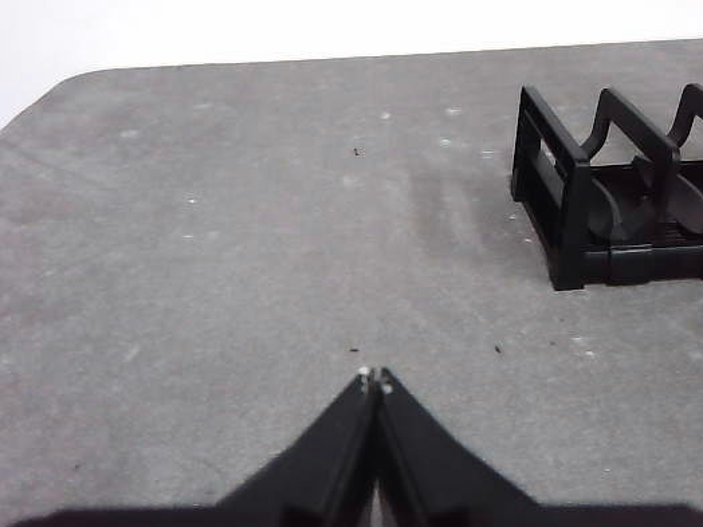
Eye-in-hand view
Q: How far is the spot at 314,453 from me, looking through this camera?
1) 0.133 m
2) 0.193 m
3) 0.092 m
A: 3
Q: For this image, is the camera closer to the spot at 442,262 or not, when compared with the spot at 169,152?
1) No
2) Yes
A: 2
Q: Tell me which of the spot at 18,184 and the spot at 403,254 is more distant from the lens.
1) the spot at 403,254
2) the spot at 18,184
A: 2
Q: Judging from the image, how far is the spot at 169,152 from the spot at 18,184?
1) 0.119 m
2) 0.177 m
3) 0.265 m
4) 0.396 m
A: 1
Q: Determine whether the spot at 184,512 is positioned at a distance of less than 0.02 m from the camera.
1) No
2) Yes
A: 1
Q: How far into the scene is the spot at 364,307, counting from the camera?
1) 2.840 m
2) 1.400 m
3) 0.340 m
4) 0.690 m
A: 3
